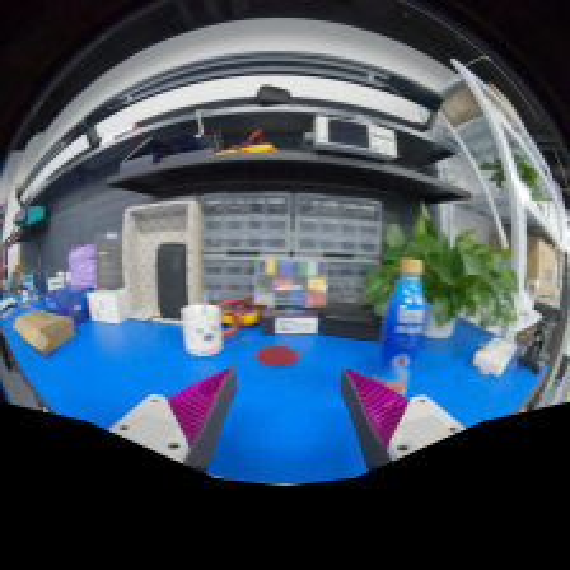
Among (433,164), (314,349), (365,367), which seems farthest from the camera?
(433,164)

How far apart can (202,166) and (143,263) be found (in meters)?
0.36

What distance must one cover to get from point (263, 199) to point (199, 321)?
398mm

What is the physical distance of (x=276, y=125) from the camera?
0.60 metres

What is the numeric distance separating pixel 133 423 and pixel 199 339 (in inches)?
13.70

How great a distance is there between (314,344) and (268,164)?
44.9cm

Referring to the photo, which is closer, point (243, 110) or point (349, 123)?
point (349, 123)

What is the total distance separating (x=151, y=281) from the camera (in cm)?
62.4

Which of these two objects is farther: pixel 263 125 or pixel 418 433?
pixel 263 125

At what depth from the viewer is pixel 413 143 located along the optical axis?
585mm

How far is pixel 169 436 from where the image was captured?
6.1 cm

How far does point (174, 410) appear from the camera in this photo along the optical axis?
0.08 meters

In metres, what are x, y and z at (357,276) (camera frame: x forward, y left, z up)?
(0.660, -0.218, 0.024)

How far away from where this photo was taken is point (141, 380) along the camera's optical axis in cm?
28.8

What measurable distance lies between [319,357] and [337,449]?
231 mm

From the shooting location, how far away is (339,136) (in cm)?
41.7

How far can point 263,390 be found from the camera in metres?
0.31

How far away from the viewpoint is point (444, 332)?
1.595ft

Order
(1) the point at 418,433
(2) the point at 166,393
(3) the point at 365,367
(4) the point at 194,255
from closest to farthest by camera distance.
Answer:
(1) the point at 418,433
(2) the point at 166,393
(3) the point at 365,367
(4) the point at 194,255

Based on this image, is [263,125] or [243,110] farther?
[263,125]

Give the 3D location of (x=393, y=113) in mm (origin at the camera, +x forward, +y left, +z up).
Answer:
(703, -500, 799)

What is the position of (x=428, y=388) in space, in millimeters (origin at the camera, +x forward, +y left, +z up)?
(290, -244, -179)

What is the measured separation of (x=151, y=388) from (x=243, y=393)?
15.3 centimetres
